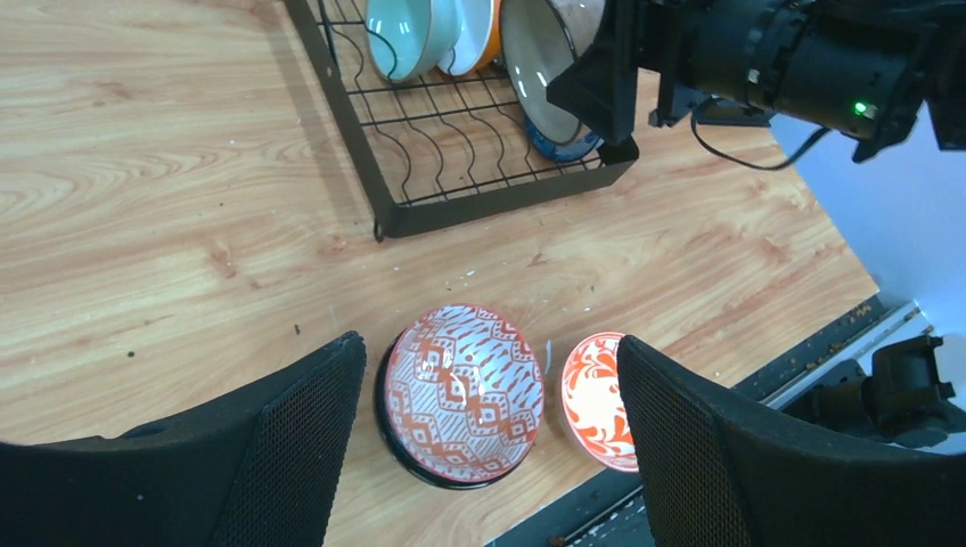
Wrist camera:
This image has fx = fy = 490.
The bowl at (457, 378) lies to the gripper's left.
